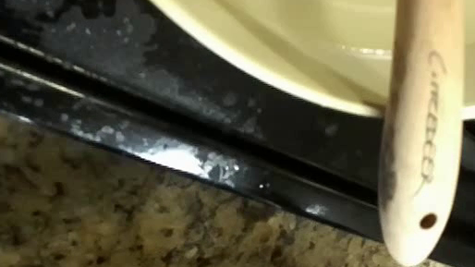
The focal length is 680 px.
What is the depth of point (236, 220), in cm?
35.7
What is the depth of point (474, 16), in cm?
23.9
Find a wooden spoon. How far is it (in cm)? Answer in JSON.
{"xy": [421, 126], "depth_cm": 18.3}
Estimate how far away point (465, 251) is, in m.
0.348
